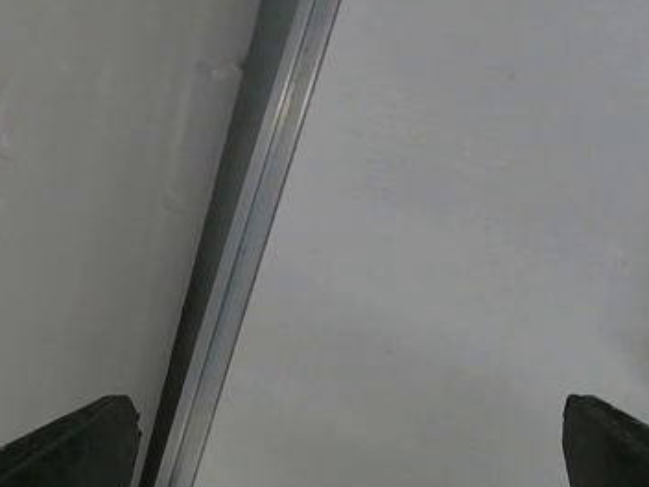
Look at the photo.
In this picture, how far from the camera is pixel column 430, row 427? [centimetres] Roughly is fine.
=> Approximately 33 cm
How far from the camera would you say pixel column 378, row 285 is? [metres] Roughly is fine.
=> Approximately 0.35 m
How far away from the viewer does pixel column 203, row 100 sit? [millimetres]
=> Approximately 458 mm
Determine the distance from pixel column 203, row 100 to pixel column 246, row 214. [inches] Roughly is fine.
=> Approximately 3 in
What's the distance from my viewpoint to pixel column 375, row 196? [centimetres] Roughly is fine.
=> Approximately 36 cm
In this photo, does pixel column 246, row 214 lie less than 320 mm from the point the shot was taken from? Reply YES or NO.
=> NO
